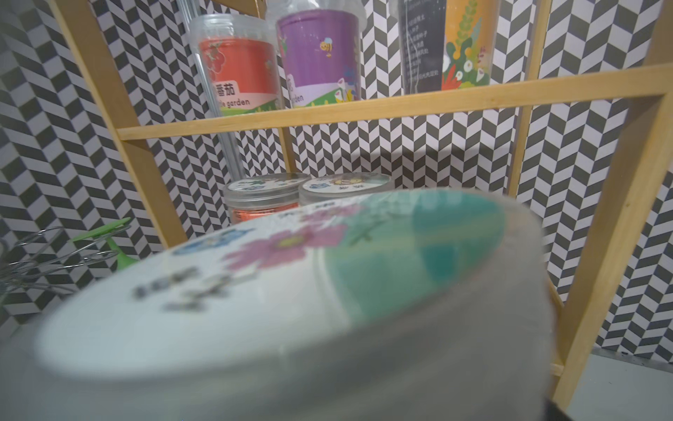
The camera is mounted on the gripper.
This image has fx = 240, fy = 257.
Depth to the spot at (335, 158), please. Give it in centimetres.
56.9 centimetres
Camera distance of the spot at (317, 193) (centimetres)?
17.4 centimetres
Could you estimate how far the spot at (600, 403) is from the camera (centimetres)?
39.9 centimetres
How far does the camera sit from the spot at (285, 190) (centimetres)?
20.7 centimetres
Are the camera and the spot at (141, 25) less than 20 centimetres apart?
No
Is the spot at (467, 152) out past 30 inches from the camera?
No
